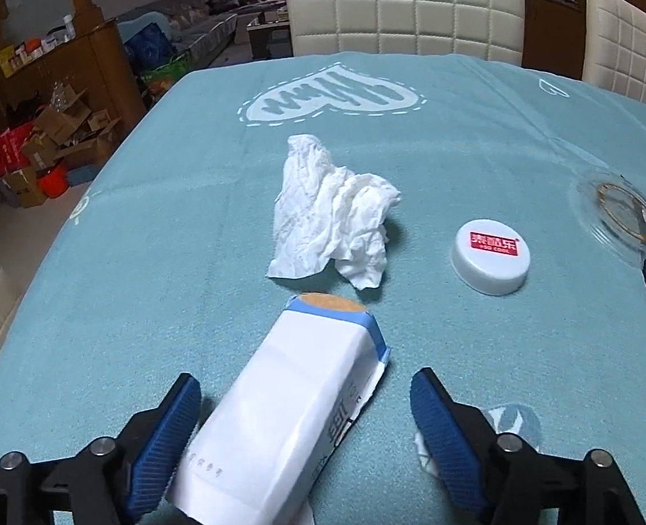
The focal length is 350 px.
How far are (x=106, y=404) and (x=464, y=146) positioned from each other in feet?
0.874

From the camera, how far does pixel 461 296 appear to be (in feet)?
0.480

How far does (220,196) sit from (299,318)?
121mm

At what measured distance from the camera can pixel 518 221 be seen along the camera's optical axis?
17.6cm

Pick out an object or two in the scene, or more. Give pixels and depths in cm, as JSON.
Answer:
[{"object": "crumpled white tissue", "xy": [334, 216], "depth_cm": 14.6}, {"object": "red label", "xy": [494, 244], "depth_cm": 15.0}]

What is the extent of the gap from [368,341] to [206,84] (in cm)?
38.3

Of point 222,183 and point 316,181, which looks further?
point 222,183

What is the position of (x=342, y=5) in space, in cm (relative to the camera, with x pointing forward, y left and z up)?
(43.1, -3.6, 39.9)

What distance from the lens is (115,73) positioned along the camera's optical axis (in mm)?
1546

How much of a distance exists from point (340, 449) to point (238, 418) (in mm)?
39

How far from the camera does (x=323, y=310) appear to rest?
0.377 ft

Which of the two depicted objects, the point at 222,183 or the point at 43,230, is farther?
the point at 43,230

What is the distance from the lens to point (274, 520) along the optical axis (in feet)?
0.245

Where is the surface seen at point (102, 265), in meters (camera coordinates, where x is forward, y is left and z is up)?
(0.175, 0.128, 0.000)

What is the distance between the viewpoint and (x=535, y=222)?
0.573ft

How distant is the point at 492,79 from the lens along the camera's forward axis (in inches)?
13.13

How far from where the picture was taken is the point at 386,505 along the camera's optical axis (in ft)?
0.305

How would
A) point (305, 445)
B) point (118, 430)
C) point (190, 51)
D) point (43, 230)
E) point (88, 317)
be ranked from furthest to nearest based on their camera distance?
point (190, 51), point (43, 230), point (88, 317), point (118, 430), point (305, 445)
